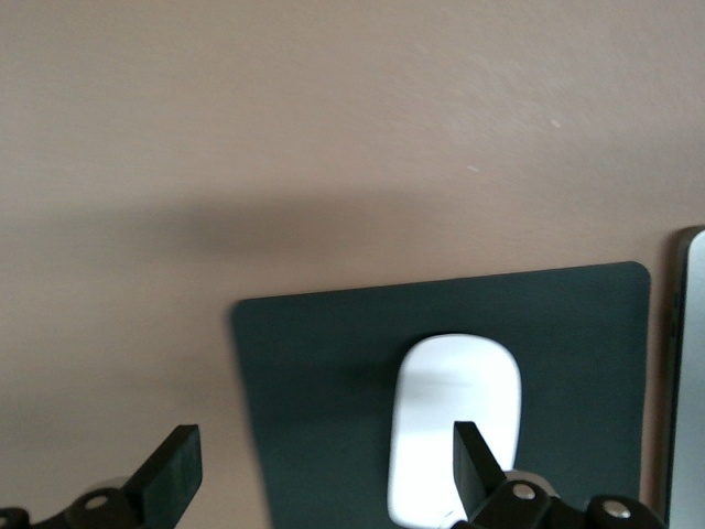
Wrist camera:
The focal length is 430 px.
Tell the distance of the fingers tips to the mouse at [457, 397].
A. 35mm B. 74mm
B.
